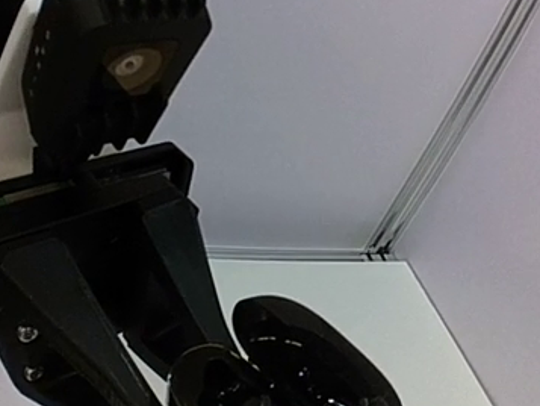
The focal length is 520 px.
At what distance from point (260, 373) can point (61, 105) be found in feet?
0.26

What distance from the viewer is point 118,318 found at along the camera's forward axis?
18.1 cm

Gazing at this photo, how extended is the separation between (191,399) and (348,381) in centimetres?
3.7

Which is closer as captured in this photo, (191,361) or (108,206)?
(191,361)

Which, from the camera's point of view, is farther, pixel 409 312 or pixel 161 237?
pixel 409 312

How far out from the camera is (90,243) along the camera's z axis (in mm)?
155

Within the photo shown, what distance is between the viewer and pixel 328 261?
87.6 centimetres

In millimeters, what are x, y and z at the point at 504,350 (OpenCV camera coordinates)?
(328, 216, 663)

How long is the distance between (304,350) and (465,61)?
27.11 inches

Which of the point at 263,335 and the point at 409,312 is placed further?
the point at 409,312

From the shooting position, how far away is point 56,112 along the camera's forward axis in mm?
112

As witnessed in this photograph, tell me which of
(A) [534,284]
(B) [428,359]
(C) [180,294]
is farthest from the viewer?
(B) [428,359]

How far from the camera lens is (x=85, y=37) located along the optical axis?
9.5 cm

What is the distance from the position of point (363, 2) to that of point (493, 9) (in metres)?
0.21

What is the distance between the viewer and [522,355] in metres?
0.64

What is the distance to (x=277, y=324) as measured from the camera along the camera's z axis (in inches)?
4.80

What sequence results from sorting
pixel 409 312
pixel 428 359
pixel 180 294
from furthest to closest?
pixel 409 312
pixel 428 359
pixel 180 294

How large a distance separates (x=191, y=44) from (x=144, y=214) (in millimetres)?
61

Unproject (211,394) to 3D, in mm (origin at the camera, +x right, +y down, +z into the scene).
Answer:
(-14, 46, 117)

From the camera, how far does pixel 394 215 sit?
2.881ft

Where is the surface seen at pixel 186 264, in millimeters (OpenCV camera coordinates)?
(-25, 18, 152)

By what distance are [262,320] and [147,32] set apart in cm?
7.1

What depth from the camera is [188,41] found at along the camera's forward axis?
0.11m
